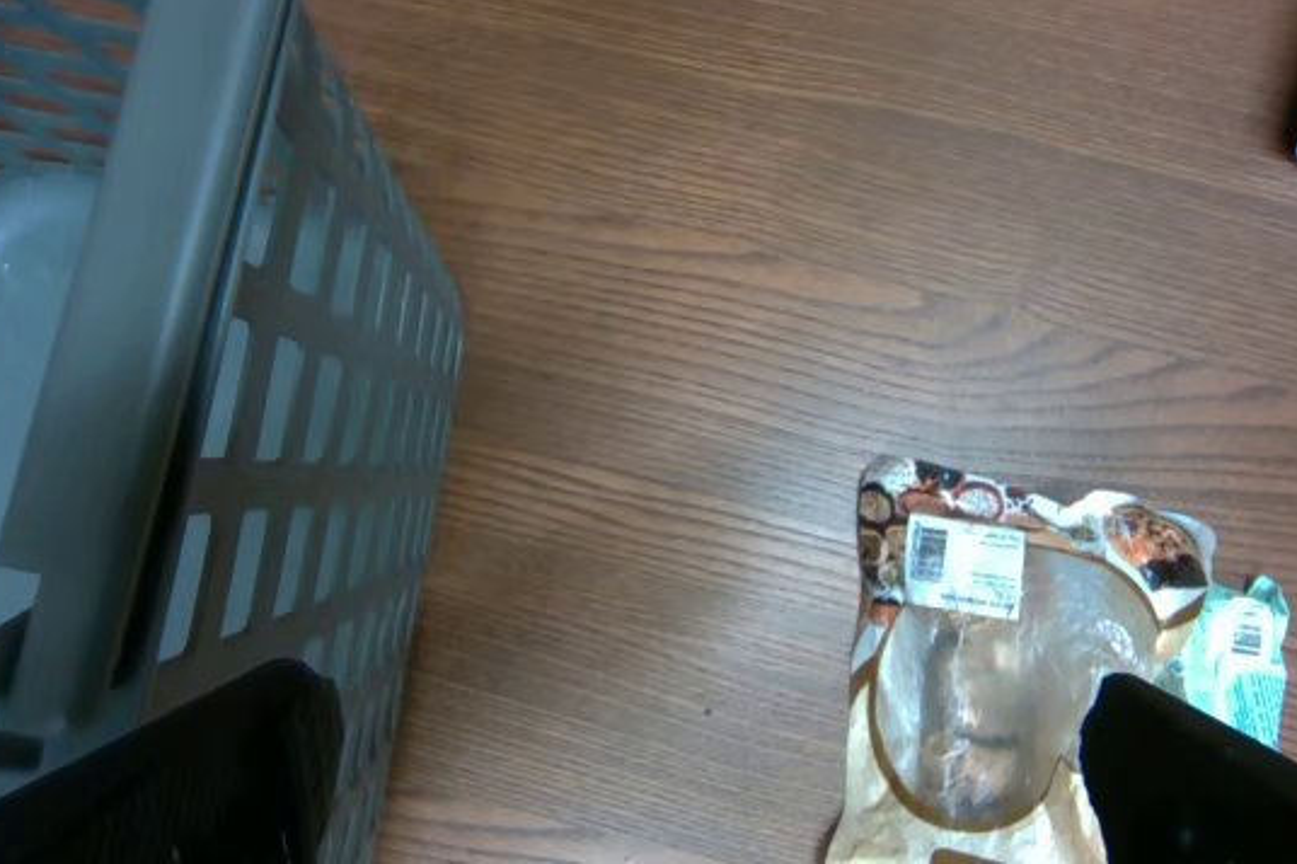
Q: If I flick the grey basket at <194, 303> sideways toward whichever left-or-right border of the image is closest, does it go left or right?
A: Left.
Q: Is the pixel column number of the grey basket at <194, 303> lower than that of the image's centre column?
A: Yes.
